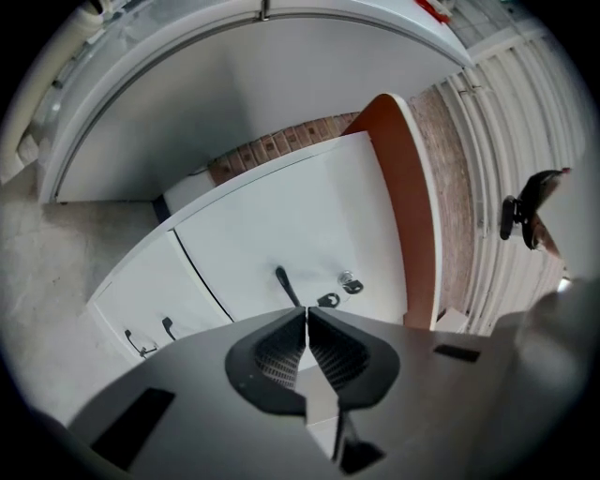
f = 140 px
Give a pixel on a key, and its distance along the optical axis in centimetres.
x=351, y=280, 17 cm
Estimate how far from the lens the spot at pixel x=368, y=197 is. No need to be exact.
16 cm.
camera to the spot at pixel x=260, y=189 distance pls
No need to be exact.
The camera is 13 cm from the spot at pixel x=260, y=189.
